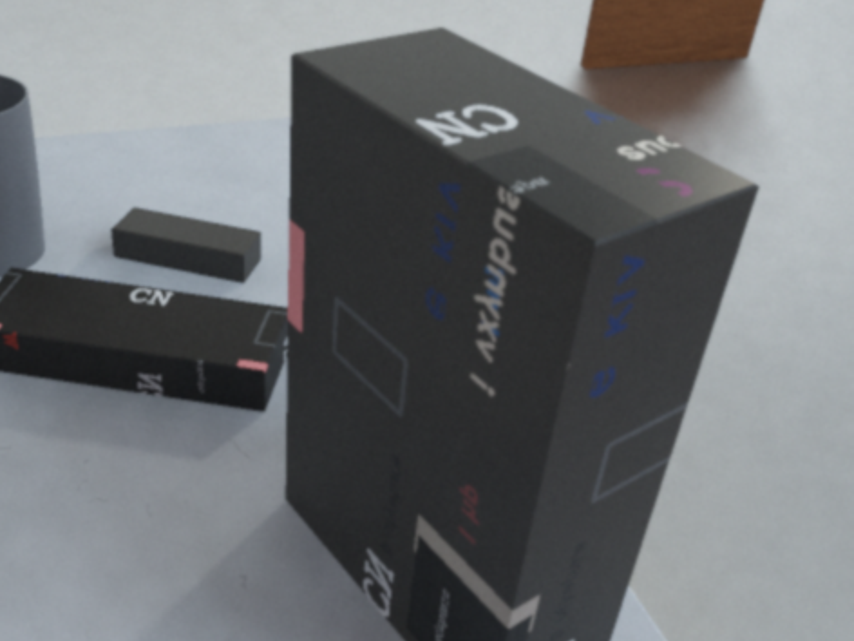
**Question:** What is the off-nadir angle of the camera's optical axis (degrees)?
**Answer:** 55

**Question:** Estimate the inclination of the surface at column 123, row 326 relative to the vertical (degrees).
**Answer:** 90

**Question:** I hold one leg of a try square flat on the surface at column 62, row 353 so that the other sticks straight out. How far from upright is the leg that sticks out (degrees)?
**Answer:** 90

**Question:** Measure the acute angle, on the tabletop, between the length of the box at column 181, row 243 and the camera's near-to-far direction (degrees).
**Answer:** 81

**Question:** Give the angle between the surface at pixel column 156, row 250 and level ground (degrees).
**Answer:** 90

